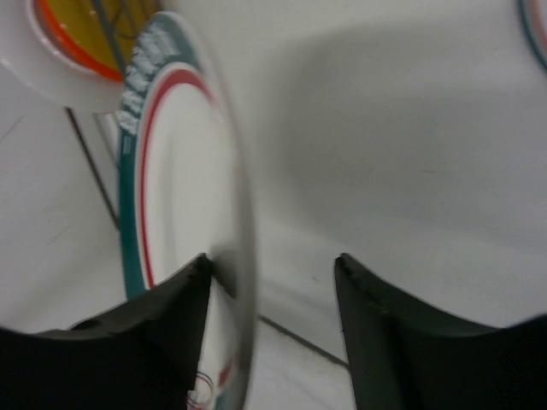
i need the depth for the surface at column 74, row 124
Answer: 30.2 inches
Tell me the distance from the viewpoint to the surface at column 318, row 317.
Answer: 17.5 inches
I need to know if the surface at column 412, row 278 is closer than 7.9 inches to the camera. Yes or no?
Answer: No
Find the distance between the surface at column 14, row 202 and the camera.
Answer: 28.3 inches
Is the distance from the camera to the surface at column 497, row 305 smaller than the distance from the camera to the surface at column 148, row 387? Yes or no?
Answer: No
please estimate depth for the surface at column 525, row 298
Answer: 10.0 inches
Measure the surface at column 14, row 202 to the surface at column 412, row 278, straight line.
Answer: 31.8 inches
